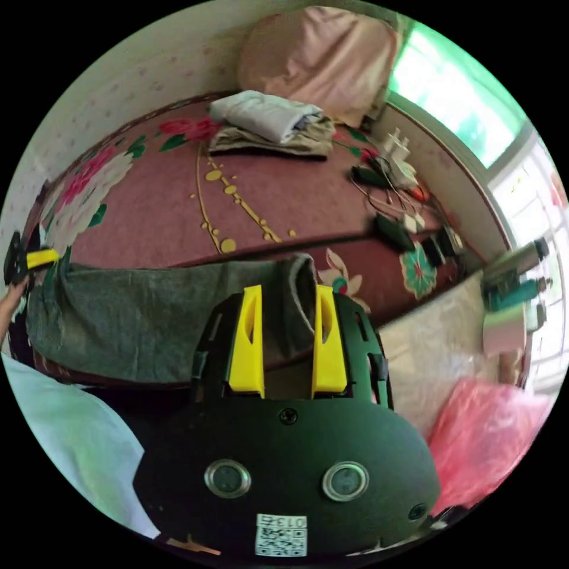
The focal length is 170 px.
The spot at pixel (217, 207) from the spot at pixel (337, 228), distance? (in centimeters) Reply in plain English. Straight-line distance, the spot at pixel (217, 207) to the spot at pixel (337, 228): 33.4 centimetres.
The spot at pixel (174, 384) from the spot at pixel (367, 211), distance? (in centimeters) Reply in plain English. Straight-line distance, the spot at pixel (174, 384) to the spot at pixel (367, 211): 69.5 centimetres.
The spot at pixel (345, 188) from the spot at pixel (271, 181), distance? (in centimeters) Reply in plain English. Straight-line distance, the spot at pixel (345, 188) to the spot at pixel (271, 181): 24.7 centimetres.
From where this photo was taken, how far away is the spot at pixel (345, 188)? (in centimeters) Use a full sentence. The estimated depth of the spot at pixel (345, 188) from the camera is 47.7 centimetres.
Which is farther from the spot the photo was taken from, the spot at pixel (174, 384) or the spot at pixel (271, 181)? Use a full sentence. Ranking the spot at pixel (174, 384) and the spot at pixel (271, 181) by depth, the farther comes out as the spot at pixel (271, 181).
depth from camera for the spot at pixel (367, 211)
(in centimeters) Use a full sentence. The distance from the camera to the spot at pixel (367, 211) is 46.1 centimetres.
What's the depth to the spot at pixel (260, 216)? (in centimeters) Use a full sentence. The picture puts the spot at pixel (260, 216) at a depth of 40.3 centimetres.
